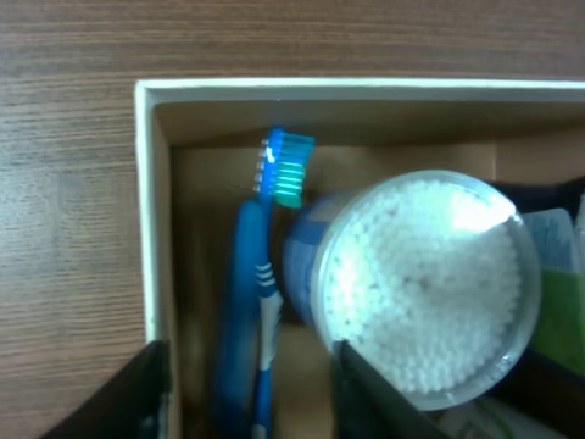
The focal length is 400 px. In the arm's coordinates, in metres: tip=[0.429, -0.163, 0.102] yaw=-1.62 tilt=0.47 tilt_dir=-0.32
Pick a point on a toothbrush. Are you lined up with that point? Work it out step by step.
Toothbrush: pixel (285, 151)
Spot straight below the gripper: (222, 284)
Offset right in the image: about 0.020 m
Offset up in the image: about 0.060 m
Image right, in the arm's axes = (cos(yaw), sin(yaw)) = (cos(-1.62), sin(-1.62)) = (-0.049, -0.999)
Image up, in the arm's axes = (-sin(yaw), cos(yaw)) = (0.999, -0.049)
Move = offset right * image right + offset up * image up = 0.020 * (-0.049, -0.999) + 0.060 * (0.999, -0.049) = (0.059, -0.023) m
New position = tip + move = (0.429, -0.163) + (0.059, -0.023) = (0.488, -0.186) m
Distance to move = sqrt(0.059^2 + (-0.023)^2) = 0.063 m
Lined up (within 0.02 m)? 0.063 >= 0.02, so no
